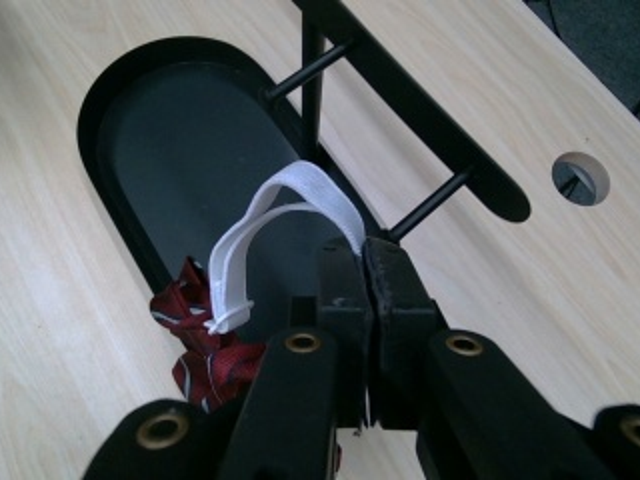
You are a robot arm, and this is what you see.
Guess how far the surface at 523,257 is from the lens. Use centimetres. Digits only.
33.8

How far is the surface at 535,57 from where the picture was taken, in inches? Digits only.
15.5

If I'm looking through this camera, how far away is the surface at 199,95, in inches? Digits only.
14.2

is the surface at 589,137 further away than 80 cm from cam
No.

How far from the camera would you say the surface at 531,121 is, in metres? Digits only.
0.375

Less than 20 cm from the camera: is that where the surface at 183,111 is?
No.

